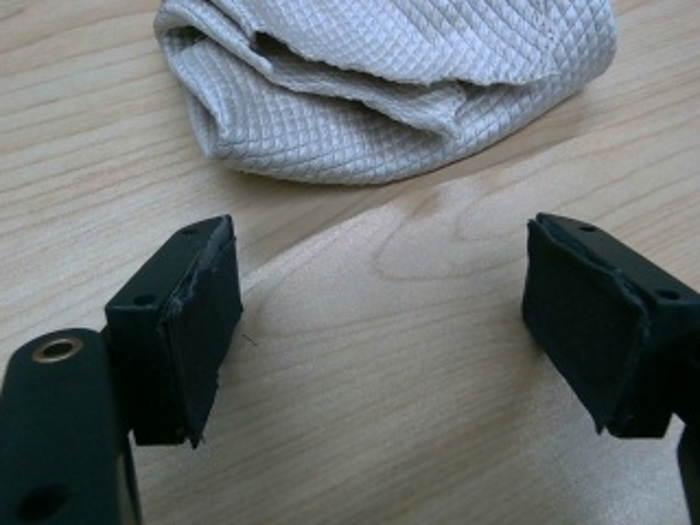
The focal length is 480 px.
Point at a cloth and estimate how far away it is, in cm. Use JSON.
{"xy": [381, 88], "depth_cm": 10.9}
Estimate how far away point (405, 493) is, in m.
0.089
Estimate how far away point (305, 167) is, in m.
0.109
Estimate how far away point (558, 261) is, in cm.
8.0
